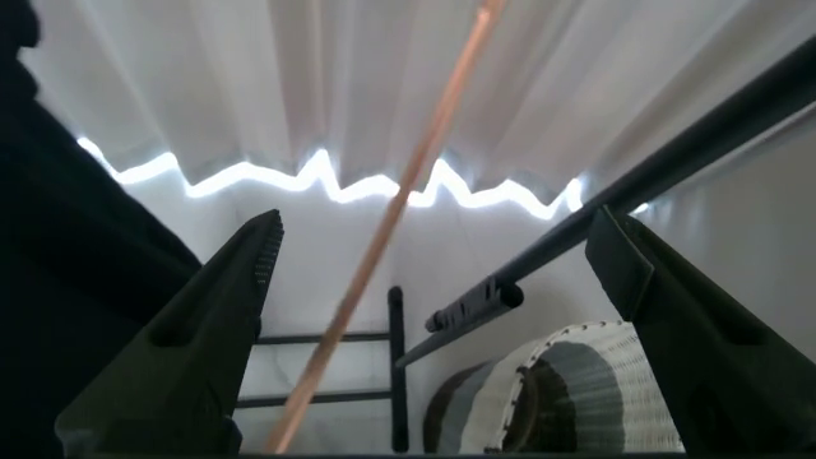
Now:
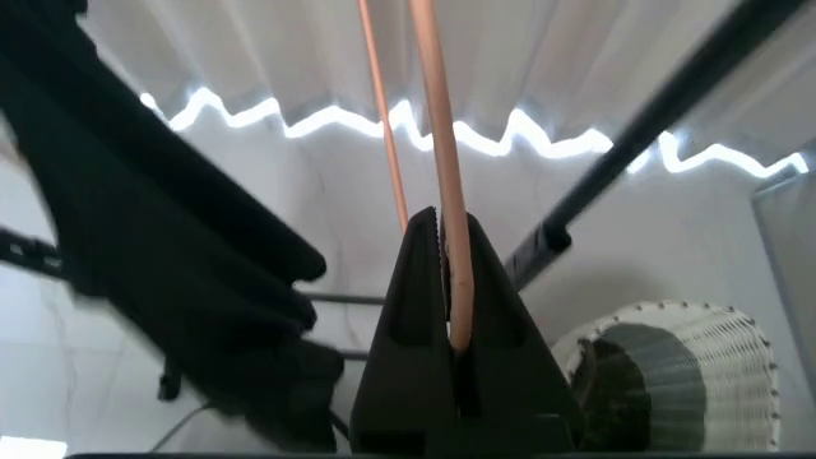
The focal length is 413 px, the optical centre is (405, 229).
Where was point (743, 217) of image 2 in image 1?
hidden
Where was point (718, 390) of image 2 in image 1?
[631, 394]
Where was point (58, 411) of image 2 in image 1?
out of view
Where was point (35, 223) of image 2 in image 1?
out of view
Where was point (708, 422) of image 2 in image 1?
[625, 424]
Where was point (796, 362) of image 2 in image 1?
hidden
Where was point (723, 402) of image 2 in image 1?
[636, 404]
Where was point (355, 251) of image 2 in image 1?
[279, 291]
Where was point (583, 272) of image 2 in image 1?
hidden
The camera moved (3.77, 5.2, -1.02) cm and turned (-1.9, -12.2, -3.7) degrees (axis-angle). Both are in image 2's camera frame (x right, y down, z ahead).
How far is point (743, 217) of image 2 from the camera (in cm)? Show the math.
Same point in image 1: hidden, so can't triangulate
Depth ≈ 122.6 cm
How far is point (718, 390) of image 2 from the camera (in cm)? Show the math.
Same point in image 1: (631, 394)
Lens distortion: small
Without the rotation = (631, 394) rotated by (1.9, 12.2, 3.7) degrees = (745, 422)
Disparity in y = 422 − 390 = 32 px
Pixels from centre = 422 − 229 = 193 px
Depth = (focal length × move down − pixels from centre × move ahead) ÷ disparity = (413 × 5.2 − 193 × (-1.02)) ÷ 32 = (2147.6 − (-196.86)) ÷ 32 = 2344.46 ÷ 32 = 73.3 cm
